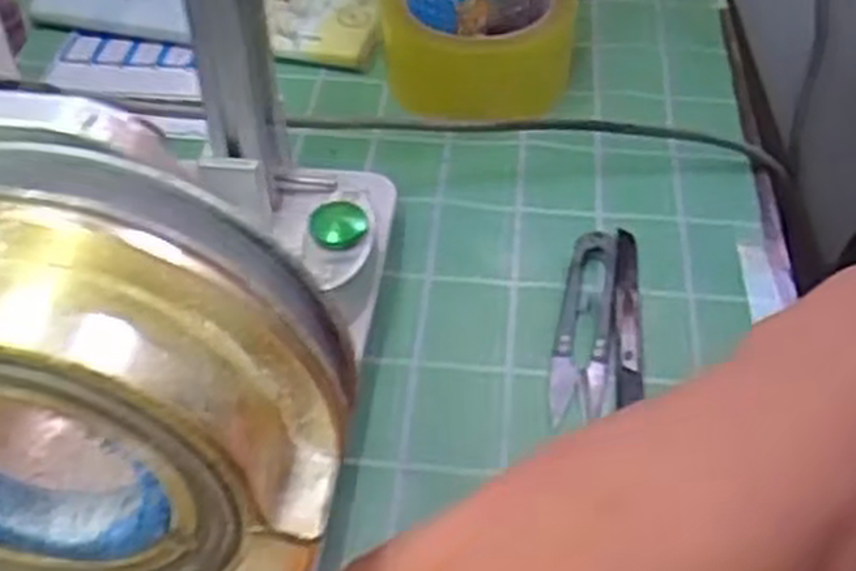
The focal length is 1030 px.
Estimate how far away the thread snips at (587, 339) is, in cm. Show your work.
Edges: (584, 234), (581, 420)
True span ≈ 7.9 cm
Span in the image = sqrt((584 - 581)^2 + (420 - 234)^2) = 186 px
Depth = focal length * true span / span in the image = 1030 * 7.9 / 186 = 43.7 cm
